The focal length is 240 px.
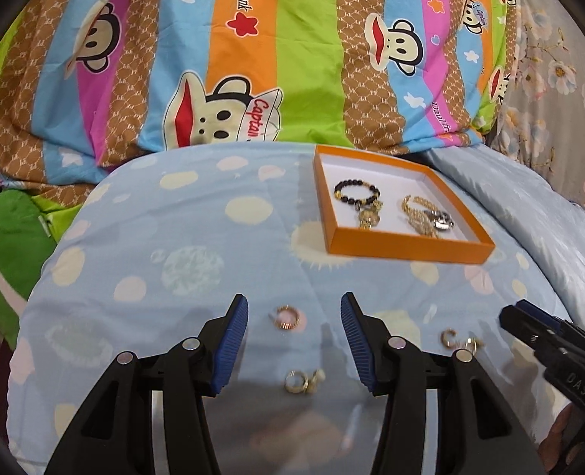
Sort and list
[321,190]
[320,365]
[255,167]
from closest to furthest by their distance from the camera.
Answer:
[320,365] → [321,190] → [255,167]

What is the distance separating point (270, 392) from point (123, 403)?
0.299ft

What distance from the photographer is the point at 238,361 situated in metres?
0.127

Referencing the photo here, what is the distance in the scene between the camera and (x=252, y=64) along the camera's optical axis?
0.345 m

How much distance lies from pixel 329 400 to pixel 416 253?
0.155 metres

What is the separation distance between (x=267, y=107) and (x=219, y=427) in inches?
17.66

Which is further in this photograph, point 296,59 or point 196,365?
point 296,59

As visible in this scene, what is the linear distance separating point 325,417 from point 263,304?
8.8cm

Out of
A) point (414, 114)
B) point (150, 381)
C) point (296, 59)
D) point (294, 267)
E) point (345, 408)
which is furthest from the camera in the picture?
point (414, 114)

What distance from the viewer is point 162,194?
9.57 inches

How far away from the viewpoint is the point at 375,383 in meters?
0.063

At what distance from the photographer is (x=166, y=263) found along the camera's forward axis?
0.570 feet

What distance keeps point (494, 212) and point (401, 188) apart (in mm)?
212

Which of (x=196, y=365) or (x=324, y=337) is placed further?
(x=324, y=337)

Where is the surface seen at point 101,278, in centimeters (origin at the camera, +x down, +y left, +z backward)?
(3.5, 16.0, -14.9)

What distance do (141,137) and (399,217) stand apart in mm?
429

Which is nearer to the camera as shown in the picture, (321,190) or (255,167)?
(321,190)

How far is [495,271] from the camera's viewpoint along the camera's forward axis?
0.212m

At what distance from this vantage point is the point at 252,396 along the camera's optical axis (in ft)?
0.366

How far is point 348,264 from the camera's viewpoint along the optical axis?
19.8cm

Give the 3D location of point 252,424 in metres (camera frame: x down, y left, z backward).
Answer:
(0.102, 0.022, -0.098)

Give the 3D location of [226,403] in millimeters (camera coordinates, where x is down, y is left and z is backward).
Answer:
(94, 37, -106)

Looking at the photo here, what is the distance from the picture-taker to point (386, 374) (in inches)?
2.54
